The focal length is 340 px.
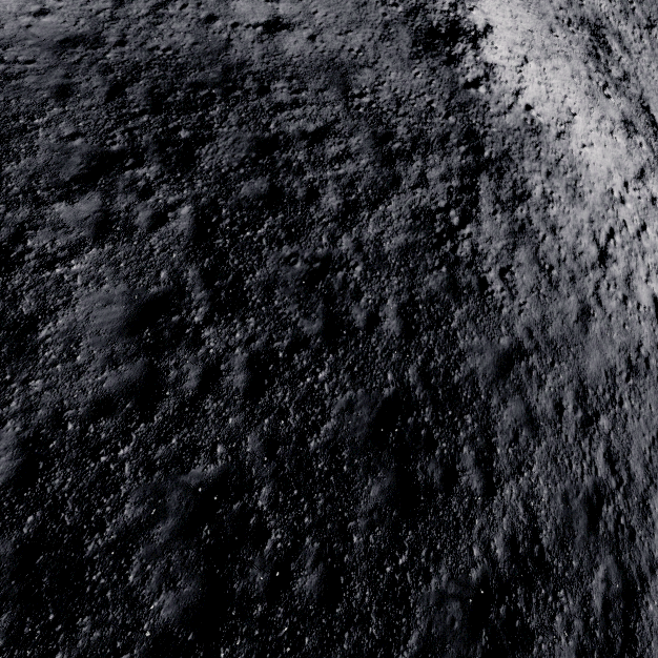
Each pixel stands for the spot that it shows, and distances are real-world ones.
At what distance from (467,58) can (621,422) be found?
16.7m

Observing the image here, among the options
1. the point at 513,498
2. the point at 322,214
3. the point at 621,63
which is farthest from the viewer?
the point at 621,63

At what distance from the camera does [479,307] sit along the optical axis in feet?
32.6

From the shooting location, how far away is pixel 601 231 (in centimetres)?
1411

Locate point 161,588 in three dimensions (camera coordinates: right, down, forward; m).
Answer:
(-2.87, 4.43, 5.82)

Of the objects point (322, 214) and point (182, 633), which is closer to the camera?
point (182, 633)

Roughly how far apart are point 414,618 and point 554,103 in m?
23.7

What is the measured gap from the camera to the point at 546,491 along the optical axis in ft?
27.1

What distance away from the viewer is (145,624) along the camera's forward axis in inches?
220

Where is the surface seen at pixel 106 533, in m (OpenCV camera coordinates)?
(-3.86, 3.55, 5.91)

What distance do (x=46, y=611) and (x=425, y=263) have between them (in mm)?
10779

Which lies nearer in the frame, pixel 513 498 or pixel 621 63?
pixel 513 498

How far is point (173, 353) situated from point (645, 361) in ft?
49.0

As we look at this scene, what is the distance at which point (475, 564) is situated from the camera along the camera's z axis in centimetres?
716

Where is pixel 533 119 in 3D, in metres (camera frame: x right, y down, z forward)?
(9.76, -10.01, 15.88)

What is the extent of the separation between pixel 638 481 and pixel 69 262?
1548 cm

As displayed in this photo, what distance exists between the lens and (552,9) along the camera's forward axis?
2625 centimetres

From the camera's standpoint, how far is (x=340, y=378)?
7.97 metres

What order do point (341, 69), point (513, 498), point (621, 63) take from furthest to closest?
point (621, 63) > point (341, 69) > point (513, 498)

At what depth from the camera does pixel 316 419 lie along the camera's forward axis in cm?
749

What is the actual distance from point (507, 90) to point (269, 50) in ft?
38.5

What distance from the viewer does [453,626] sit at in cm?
664
